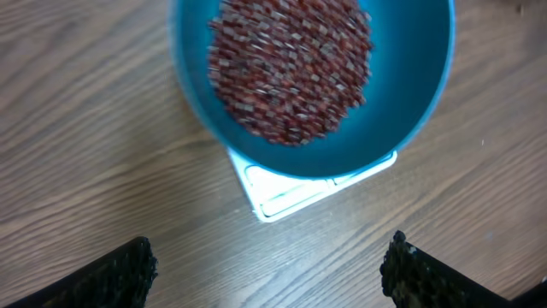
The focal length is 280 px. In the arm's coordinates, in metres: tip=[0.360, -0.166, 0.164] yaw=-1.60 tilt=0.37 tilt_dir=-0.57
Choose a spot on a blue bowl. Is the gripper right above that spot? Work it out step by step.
Blue bowl: at (413, 26)
Spot straight below the gripper: (239, 169)
Gap right in the image ≈ 0.117 m
Gap up in the image ≈ 0.109 m
Image right, in the arm's axes = (cos(yaw), sin(yaw)) = (cos(-1.60), sin(-1.60)) = (-0.029, -1.000)
Image up, in the arm's axes = (-sin(yaw), cos(yaw)) = (1.000, -0.029)
Move = gap right × image right + gap up × image up = 0.117 × (-0.029, -1.000) + 0.109 × (1.000, -0.029) = (0.106, -0.120) m
Goal = tip + move = (0.360, -0.166) + (0.106, -0.120) = (0.466, -0.286) m
Length of the move = √(0.106² + (-0.120)²) = 0.160 m
Lined up (within 0.02 m)? 0.160 ≥ 0.02, so no
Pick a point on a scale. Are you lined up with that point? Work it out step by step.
Scale: at (279, 193)
Spot straight below the gripper: (239, 169)
Gap right in the image ≈ 0.038 m
Gap up in the image ≈ -0.026 m
Image right, in the arm's axes = (cos(yaw), sin(yaw)) = (cos(-1.60), sin(-1.60)) = (-0.029, -1.000)
Image up, in the arm's axes = (-sin(yaw), cos(yaw)) = (1.000, -0.029)
Move = gap right × image right + gap up × image up = 0.038 × (-0.029, -1.000) + (-0.026) × (1.000, -0.029) = (-0.027, -0.037) m
Goal = tip + move = (0.360, -0.166) + (-0.027, -0.037) = (0.333, -0.203) m
Length of the move = √((-0.027)² + (-0.037)²) = 0.046 m
Lined up (within 0.02 m)? 0.046 ≥ 0.02, so no
